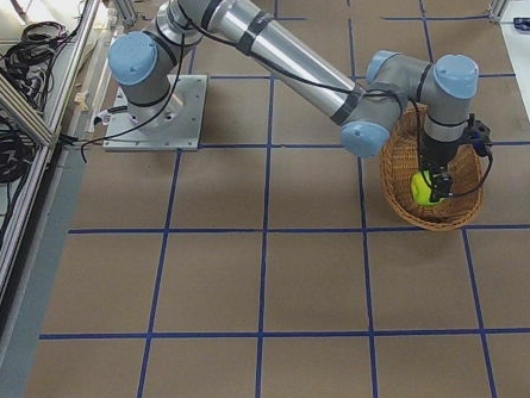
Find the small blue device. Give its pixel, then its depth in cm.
(521, 23), 149.8 cm
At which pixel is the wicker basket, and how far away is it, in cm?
(401, 156), 114.4 cm
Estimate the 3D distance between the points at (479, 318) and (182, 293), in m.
0.659
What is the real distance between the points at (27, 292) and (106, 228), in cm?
106.0
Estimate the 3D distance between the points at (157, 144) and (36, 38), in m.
1.617
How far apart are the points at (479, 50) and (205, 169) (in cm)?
89.5
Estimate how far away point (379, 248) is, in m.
1.039
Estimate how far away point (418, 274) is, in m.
1.007
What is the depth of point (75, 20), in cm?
235.8
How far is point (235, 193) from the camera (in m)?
1.115
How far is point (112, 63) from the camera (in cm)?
102.2
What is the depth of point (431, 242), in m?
1.047
